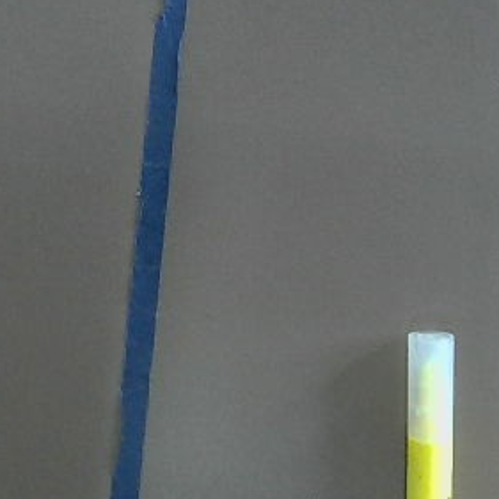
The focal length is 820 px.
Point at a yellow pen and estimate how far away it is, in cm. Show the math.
Position in the image: (430, 348)
Opposite edges: (408, 489), (452, 489)
Size in the image = 452 - 408 = 44 px
Actual size ≈ 1.5 cm
Distance = focal length * actual size / size in the image = 820 * 1.5 / 44 = 28.0 cm
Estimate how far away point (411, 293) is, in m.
0.287
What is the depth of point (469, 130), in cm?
28.4
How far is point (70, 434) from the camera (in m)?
0.289
